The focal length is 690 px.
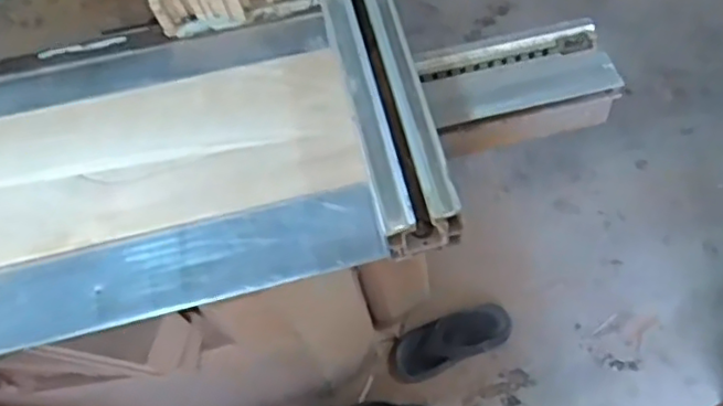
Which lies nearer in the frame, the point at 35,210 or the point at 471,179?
the point at 35,210

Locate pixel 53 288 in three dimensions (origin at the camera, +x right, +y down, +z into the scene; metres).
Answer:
(-0.307, 0.088, 0.740)

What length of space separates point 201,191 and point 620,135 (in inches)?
56.29

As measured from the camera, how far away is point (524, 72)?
0.896 metres

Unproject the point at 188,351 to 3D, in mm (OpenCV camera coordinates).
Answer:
(-264, 232, 1099)

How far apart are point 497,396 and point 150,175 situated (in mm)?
989

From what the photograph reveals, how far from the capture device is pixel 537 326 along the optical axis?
1587 millimetres

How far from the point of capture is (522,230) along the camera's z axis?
1720mm

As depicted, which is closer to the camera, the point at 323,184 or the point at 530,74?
the point at 323,184

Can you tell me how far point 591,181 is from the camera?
1808mm

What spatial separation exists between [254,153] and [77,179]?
19.2 centimetres

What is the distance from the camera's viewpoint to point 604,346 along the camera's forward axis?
155.1 centimetres

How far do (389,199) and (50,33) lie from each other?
6.445ft

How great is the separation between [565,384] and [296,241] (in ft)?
3.267

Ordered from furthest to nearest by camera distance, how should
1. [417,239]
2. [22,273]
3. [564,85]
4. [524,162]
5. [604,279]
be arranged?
1. [524,162]
2. [604,279]
3. [564,85]
4. [22,273]
5. [417,239]

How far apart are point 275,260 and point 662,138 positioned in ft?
4.848

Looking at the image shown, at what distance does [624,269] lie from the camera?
1652mm

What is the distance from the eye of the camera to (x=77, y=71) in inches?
35.70

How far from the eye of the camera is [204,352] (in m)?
1.182

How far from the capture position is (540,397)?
1.476m

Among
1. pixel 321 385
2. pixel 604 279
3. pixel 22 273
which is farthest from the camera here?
pixel 604 279

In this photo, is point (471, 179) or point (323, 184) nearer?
point (323, 184)

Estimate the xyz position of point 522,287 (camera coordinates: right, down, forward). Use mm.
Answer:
(394, 206, 1634)
